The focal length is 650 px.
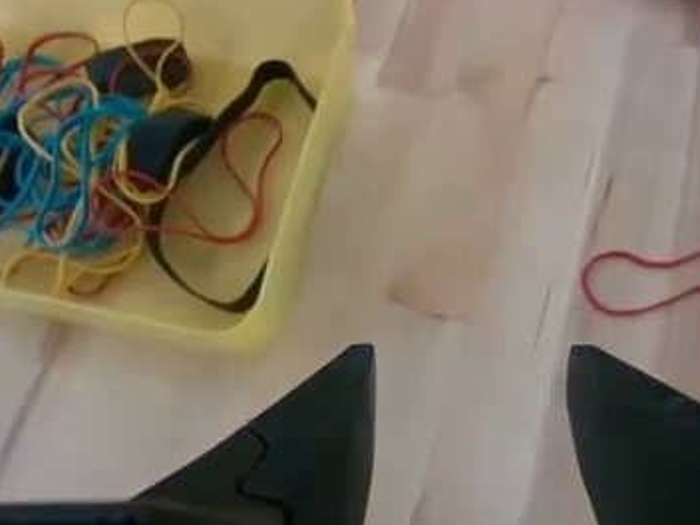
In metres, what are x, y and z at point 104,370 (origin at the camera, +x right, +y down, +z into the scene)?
(-0.117, 0.052, 0.322)

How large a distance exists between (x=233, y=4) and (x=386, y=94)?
0.310 feet

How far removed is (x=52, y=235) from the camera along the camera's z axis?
0.34 metres

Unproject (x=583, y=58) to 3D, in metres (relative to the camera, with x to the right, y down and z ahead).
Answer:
(0.138, -0.120, 0.366)

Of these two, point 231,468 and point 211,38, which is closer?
point 231,468

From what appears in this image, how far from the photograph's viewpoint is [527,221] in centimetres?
33.1

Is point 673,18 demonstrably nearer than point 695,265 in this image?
No

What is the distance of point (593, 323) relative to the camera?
30.7cm

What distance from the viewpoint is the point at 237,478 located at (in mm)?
64

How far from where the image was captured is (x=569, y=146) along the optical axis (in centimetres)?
34.5

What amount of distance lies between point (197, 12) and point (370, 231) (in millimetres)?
158

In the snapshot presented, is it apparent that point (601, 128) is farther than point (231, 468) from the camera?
Yes

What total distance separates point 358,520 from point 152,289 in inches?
10.49

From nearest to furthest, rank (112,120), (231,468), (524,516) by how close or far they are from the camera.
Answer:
(231,468) < (524,516) < (112,120)

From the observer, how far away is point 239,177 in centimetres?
35.5

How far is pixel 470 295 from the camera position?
0.32 meters

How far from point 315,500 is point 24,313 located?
31.4cm

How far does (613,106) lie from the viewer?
0.35 metres

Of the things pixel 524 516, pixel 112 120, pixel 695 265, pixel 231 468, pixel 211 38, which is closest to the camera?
pixel 231 468

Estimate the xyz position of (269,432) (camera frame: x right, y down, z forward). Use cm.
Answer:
(-0.9, 1.9, 7.4)

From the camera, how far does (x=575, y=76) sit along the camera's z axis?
0.36m

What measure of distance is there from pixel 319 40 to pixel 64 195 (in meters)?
0.16

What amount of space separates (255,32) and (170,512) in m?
0.36
